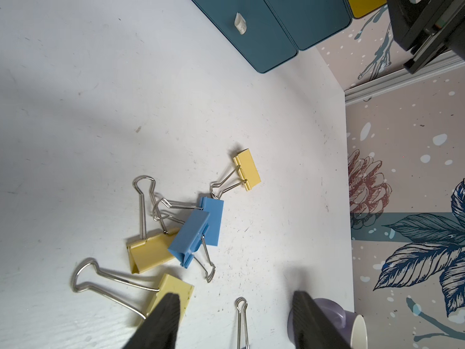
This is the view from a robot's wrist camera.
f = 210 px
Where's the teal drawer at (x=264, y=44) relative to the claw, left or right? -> right
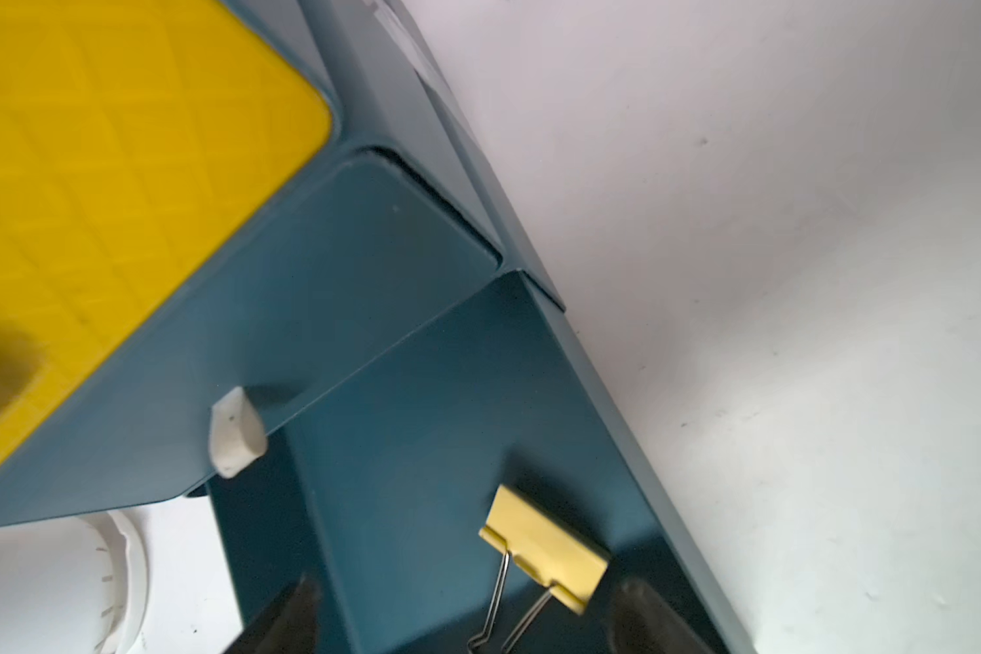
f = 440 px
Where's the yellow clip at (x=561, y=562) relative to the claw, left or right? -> right
